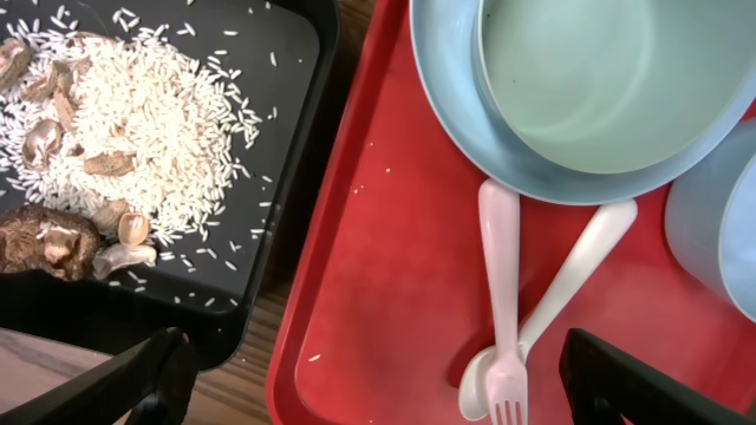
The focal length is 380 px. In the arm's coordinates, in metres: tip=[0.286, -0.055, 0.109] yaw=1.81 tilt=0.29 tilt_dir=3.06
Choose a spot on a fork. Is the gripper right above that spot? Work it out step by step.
Fork: pixel (502, 272)
Where the gripper would land: (356, 235)
Offset right in the image ≈ 0.080 m
Offset up in the image ≈ -0.018 m
Image right, in the arm's axes = (cos(yaw), sin(yaw)) = (cos(1.81), sin(1.81)) = (-0.237, 0.972)
Image up, in the arm's axes = (-sin(yaw), cos(yaw)) = (-0.972, -0.237)
Move = offset right × image right + offset up × image up = 0.080 × (-0.237, 0.972) + (-0.018) × (-0.972, -0.237) = (-0.001, 0.082) m
Target = tip + move = (0.286, -0.055) + (-0.001, 0.082) = (0.285, 0.027) m
Distance to move = √((-0.001)² + 0.082²) = 0.082 m
Lined up (within 0.02 m)? 0.082 ≥ 0.02, so no
